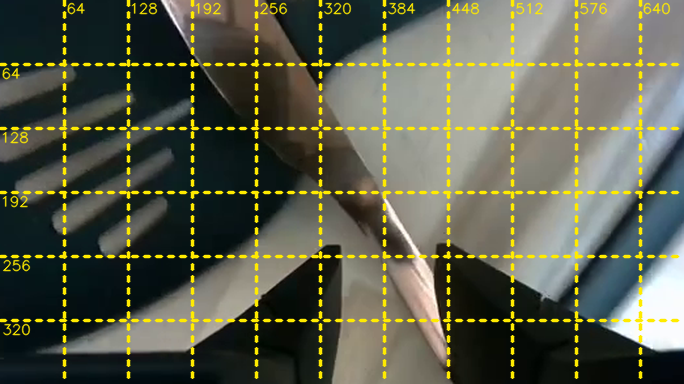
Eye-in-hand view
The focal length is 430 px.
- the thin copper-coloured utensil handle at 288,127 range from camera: 11.1 centimetres
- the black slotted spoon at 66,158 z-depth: 10.3 centimetres
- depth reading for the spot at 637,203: 13.9 centimetres
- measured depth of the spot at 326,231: 12.0 centimetres
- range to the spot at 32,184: 10.3 centimetres
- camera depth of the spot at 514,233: 13.3 centimetres
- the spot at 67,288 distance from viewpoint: 10.9 centimetres
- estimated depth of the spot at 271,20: 10.4 centimetres
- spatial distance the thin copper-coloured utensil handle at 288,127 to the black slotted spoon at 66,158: 5.3 centimetres
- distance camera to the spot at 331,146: 11.3 centimetres
